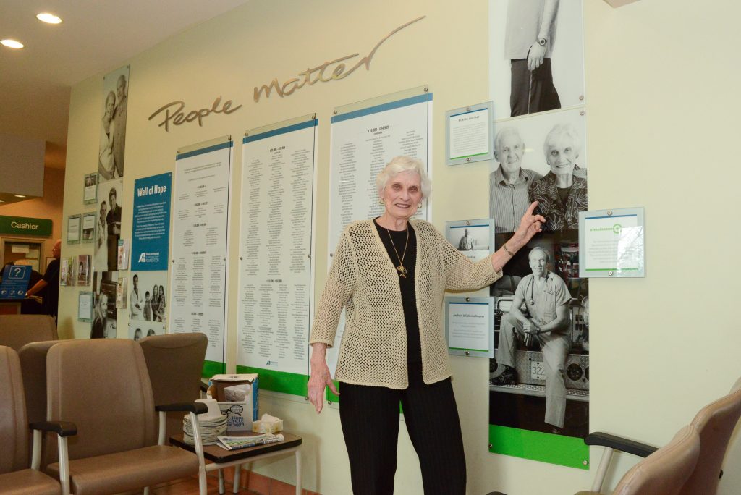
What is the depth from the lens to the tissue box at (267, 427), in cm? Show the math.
Edge pixels: (252, 427), (282, 426)
True size across the view ≈ 15.9 cm
Size in pixels = √((282 - 252)² + (427 - 426)²) = 30 px
Focal length ≈ 580 px
Distance from the camera = focal length · true size / size in pixels = 580 · 15.9 / 30 = 307.4 cm
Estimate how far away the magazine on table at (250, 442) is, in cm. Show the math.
Edge pixels: (216, 443), (284, 440)
True size across the view ≈ 33.4 cm
Size in pixels = √((284 - 216)² + (443 - 440)²) = 68 px
Distance from the camera = focal length · true size / size in pixels = 580 · 33.4 / 68 = 284.9 cm
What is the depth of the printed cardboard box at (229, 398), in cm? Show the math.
Edge pixels: (232, 373), (232, 431)
True size across the view ≈ 31.3 cm
Size in pixels = 431 - 373 = 58 px
Distance from the camera = focal length · true size / size in pixels = 580 · 31.3 / 58 = 313.0 cm
